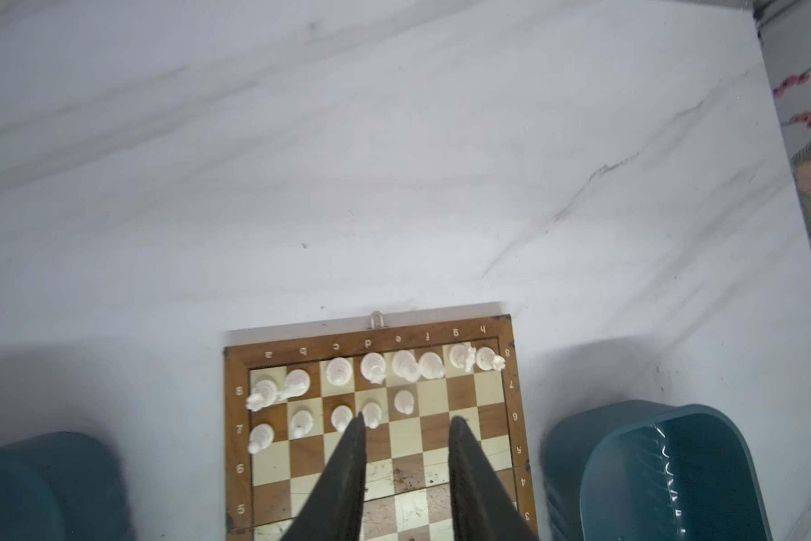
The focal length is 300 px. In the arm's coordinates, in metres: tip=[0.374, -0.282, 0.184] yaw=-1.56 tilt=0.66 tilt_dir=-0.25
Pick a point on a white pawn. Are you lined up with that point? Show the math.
White pawn: pixel (404, 365)
Where the gripper would land if it went straight down: (368, 365)
Error right in the image ≈ 0.030 m
Error up in the image ≈ -0.001 m
Image right, in the arm's axes = (cos(yaw), sin(yaw)) = (cos(-1.56), sin(-1.56)) = (0.011, -1.000)
Image up, in the arm's axes = (-sin(yaw), cos(yaw)) = (1.000, 0.011)
Move = error right * image right + error up * image up = 0.030 * (0.011, -1.000) + (-0.001) * (1.000, 0.011) = (-0.001, -0.030) m
Goal = tip + move = (0.374, -0.282) + (-0.001, -0.030) = (0.373, -0.312) m
Length of the move = sqrt((-0.001)^2 + (-0.030)^2) = 0.030 m
Lined up (within 0.02 m)? 0.030 >= 0.02, so no
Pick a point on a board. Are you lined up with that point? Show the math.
Board: pixel (272, 478)
Where the gripper would land if it went straight down: (368, 365)
Error right in the image ≈ -0.068 m
Error up in the image ≈ -0.073 m
Image right, in the arm's axes = (cos(yaw), sin(yaw)) = (cos(-1.56), sin(-1.56)) = (0.011, -1.000)
Image up, in the arm's axes = (-sin(yaw), cos(yaw)) = (1.000, 0.011)
Move = error right * image right + error up * image up = -0.068 * (0.011, -1.000) + (-0.073) * (1.000, 0.011) = (-0.074, 0.067) m
Goal = tip + move = (0.374, -0.282) + (-0.074, 0.067) = (0.300, -0.215) m
Length of the move = sqrt((-0.074)^2 + 0.067^2) = 0.100 m
Lined up (within 0.02 m)? 0.100 >= 0.02, so no
